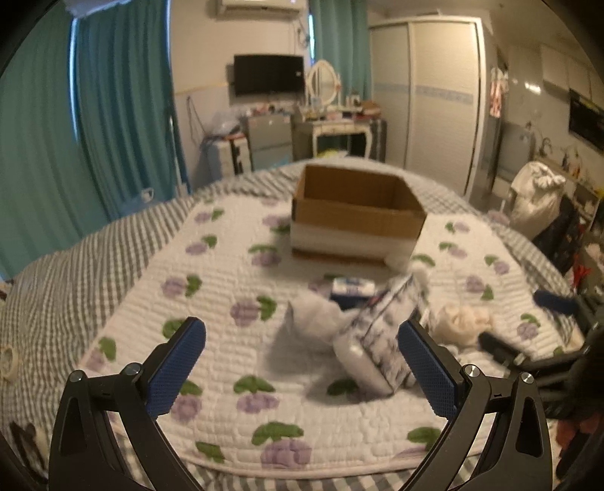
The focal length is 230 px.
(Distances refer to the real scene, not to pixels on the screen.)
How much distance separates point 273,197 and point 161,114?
1895mm

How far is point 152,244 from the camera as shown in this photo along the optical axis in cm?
42.1

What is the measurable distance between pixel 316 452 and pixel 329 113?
8.164ft

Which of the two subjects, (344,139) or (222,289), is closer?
(222,289)

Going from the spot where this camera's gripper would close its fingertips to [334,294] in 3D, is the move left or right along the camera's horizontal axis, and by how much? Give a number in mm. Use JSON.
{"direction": "right", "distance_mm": 41}

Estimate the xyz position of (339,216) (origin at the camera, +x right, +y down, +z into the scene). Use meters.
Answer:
(0.060, -0.056, 0.343)

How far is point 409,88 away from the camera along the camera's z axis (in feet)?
6.14

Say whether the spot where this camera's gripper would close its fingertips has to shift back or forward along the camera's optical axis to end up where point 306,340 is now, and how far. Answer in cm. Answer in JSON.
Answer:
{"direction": "forward", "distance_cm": 11.2}

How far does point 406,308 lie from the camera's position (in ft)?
0.74

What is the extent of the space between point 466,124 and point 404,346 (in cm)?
246.0

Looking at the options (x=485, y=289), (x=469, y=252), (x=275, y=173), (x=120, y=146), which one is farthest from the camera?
(x=120, y=146)

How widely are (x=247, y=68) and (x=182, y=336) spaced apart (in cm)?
233.4

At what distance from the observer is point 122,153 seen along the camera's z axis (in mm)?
1488

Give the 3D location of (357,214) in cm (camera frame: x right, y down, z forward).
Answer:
(8.6, -6.0, 33.7)

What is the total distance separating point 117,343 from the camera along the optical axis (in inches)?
9.33

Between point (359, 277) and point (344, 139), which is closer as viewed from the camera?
point (359, 277)

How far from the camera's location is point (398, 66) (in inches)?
71.78

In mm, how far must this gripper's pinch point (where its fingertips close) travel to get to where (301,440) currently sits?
138

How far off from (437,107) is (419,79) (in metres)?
0.38

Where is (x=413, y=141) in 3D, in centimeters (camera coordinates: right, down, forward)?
(128.1, -127.7, 218.3)

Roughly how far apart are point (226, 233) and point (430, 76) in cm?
257.2

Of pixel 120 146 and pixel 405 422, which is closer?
pixel 405 422

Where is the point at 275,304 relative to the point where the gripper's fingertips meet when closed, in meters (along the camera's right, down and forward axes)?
(-0.036, 0.039, 0.204)

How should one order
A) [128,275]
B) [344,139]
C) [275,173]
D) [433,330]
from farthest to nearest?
1. [344,139]
2. [275,173]
3. [128,275]
4. [433,330]

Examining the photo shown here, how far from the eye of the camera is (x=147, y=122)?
1497mm

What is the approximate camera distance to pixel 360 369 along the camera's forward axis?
0.659ft

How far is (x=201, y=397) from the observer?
0.739 ft
